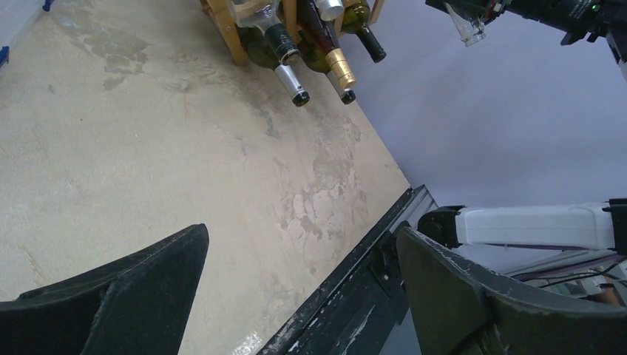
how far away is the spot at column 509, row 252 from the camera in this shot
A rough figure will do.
~0.80 m

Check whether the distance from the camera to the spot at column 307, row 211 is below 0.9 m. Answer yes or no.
yes

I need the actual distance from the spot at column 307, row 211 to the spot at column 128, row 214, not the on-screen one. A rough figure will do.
~0.27 m

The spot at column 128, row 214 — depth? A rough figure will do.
~0.34 m

